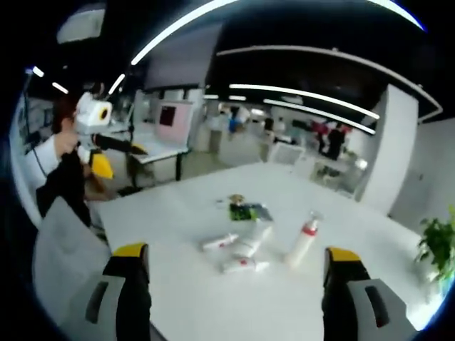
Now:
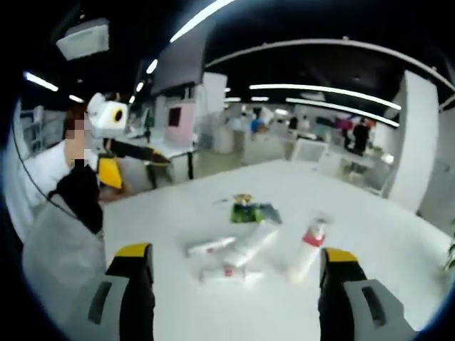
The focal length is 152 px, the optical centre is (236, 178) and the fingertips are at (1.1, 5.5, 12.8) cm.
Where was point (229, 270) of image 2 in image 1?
[243, 260]
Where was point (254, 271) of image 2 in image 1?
[262, 260]
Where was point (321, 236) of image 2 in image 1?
[314, 228]
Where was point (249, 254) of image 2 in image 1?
[254, 247]
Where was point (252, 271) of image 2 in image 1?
[260, 260]
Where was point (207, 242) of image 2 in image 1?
[219, 238]
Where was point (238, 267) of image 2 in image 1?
[249, 257]
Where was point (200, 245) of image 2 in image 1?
[213, 240]
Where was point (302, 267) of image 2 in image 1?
[298, 255]
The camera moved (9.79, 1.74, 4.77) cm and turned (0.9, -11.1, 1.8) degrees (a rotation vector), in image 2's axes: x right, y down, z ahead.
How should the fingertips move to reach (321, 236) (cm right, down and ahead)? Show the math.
In image 1: (314, 228)
Lens distortion: too large to triangulate
Estimated depth ≈ 20.8 cm
Right of the camera ≈ 13.9 cm
Down from the camera ≈ 9.6 cm
Offset = (right, down, depth) - fingertips = (13.9, 9.6, 20.8) - (1.1, 5.5, 12.8) = (12.8, 4.1, 8.0) cm
Is that point where the fingertips would close? no
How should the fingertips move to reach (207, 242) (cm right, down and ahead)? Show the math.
In image 1: (219, 238)
Lens distortion: small
With the camera's turn undone = (219, 238) rotated by (-0.9, 11.1, -1.8) degrees = (250, 241)
Shift in x = 250 - 207 = 43 px
Pixels from centre = 250 - 236 = 14 px
Depth = (focal length · move right - pixels from centre · move ahead) / shift = (152 · 9.79 - 14 · 4.77) / 43 = (1488.08 - 66.78) / 43 = 1421.3 / 43 = 33.1 cm
Right of the camera ≈ -6.8 cm
Down from the camera ≈ 15.3 cm
Offset = (right, down, depth) - fingertips = (-6.8, 15.3, 33.1) - (1.1, 5.5, 12.8) = (-7.9, 9.8, 20.3) cm
Is that point where the fingertips would close? no
